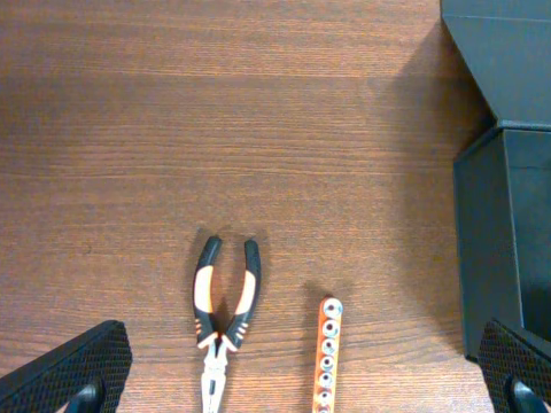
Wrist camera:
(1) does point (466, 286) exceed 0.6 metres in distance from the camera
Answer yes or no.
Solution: no
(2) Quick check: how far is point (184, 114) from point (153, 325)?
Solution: 0.197 metres
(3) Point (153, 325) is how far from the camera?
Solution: 0.326 metres
